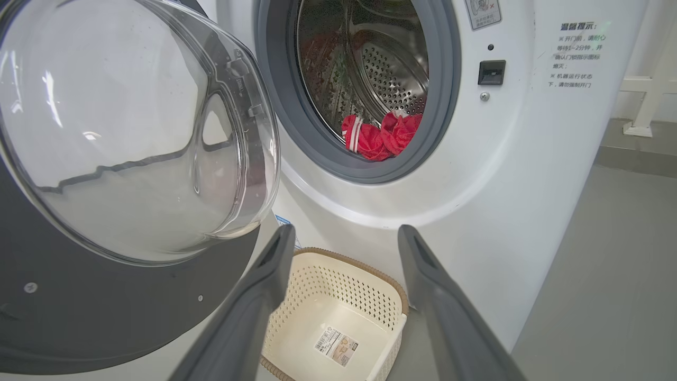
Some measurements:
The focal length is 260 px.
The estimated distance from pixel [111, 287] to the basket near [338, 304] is 43 cm.
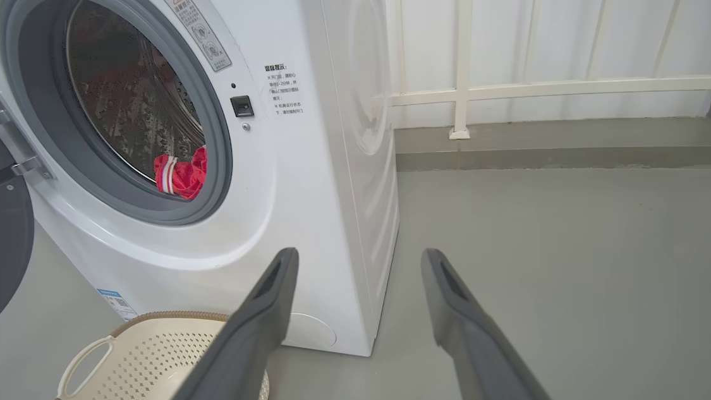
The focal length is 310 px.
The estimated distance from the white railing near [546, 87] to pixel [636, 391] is 81 cm.
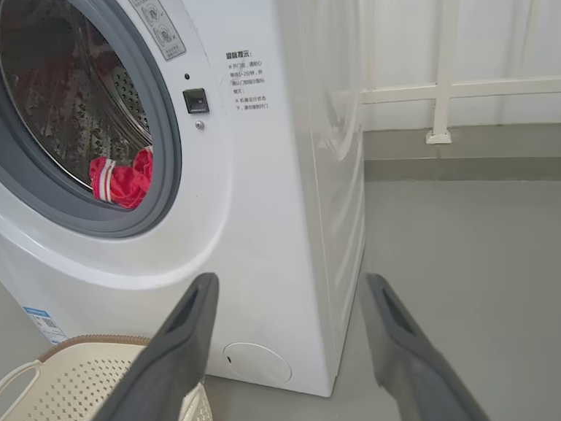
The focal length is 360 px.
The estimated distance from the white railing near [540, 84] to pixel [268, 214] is 91 cm.
